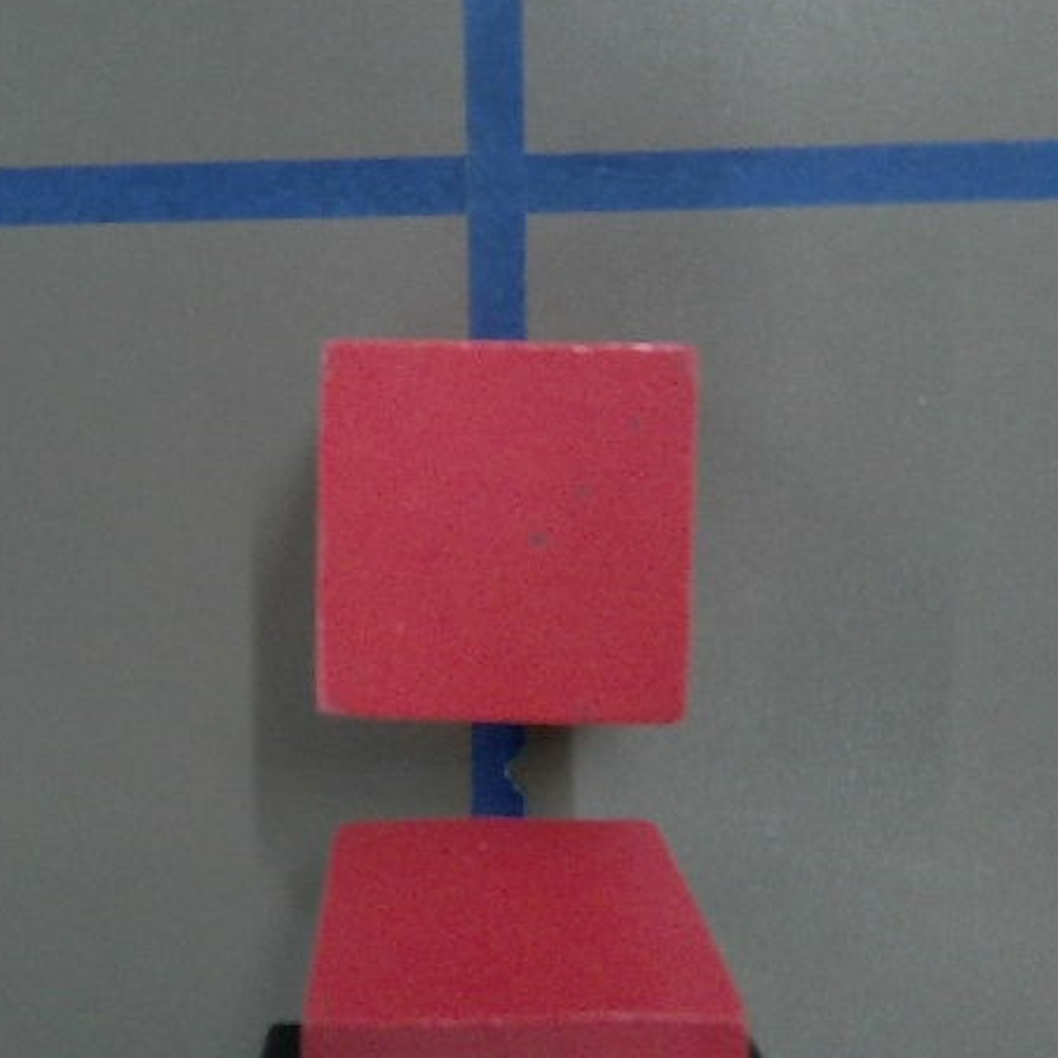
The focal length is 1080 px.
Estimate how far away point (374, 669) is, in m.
0.147
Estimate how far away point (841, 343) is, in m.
0.187
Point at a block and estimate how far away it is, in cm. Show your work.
Pixel: (512, 482)
Edges: (502, 720), (509, 343)
Apparent size = √((509 − 502)² + (720 − 343)²) = 377 px
Physical size ≈ 5.1 cm
Distance = focal length × physical size ÷ apparent size = 1080 × 5.1 ÷ 377 = 14.6 cm
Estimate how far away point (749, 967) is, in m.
0.197
